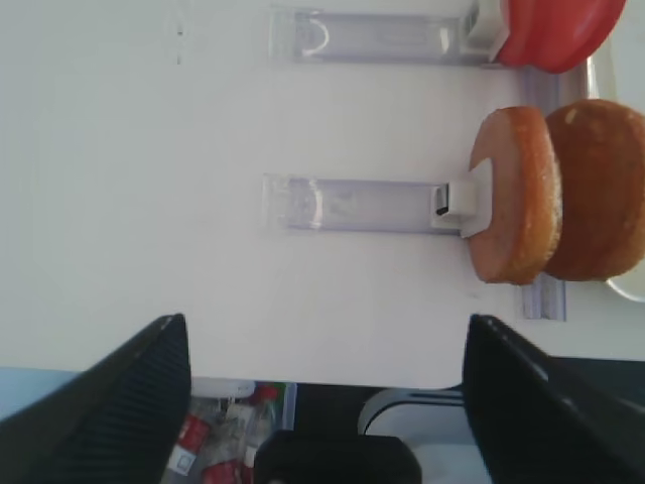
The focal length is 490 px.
depth from camera for pixel (422,120)
Answer in metres. No need to be exact. Answer: Approximately 0.32 m.
Which sits further from the lens, pixel (616,286) or pixel (537,234)? Answer: Looks like pixel (616,286).
Depth-wise, which is further back, pixel (303,31) or pixel (187,360)? Answer: Pixel (303,31) is the more distant one.
Which is the closer of the two, pixel (60,396) or pixel (582,212)? Answer: Pixel (60,396) is closest.
From pixel (422,120), how far is pixel (303,31) (metres)? No need to be exact. Answer: It comes to 0.10 m.
